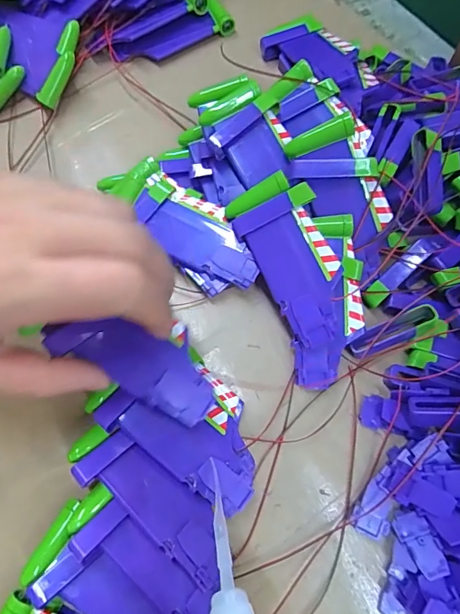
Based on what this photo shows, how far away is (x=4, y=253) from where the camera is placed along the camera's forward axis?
13.0 cm

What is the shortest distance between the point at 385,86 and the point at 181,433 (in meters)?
0.238

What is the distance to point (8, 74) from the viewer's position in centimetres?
27.7

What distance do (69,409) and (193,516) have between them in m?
0.088

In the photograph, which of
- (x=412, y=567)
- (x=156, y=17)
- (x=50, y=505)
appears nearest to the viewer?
(x=412, y=567)

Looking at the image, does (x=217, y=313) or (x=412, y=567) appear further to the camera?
(x=217, y=313)

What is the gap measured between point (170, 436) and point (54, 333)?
7.6cm

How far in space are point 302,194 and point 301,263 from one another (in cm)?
3.5

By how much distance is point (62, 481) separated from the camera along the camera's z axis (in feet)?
0.698

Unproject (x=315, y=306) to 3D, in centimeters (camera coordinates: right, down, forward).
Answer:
(4.4, 0.0, 21.2)

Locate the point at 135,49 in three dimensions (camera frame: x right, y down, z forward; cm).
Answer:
(-6.8, -18.5, 29.4)

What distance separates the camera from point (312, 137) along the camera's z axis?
8.59 inches

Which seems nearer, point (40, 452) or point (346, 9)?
point (40, 452)

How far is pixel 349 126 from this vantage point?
0.701 feet

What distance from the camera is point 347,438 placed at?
21.2cm

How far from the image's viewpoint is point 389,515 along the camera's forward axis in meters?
0.198

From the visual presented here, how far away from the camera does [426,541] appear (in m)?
0.188

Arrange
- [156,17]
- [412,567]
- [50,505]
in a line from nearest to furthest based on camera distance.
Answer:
[412,567] → [50,505] → [156,17]

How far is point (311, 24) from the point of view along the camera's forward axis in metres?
0.287

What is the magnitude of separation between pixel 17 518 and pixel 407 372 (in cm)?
21.4

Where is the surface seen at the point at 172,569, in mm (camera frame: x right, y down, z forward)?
(-26, 118, 184)

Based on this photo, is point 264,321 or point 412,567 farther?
point 264,321

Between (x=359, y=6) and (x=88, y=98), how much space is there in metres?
0.221
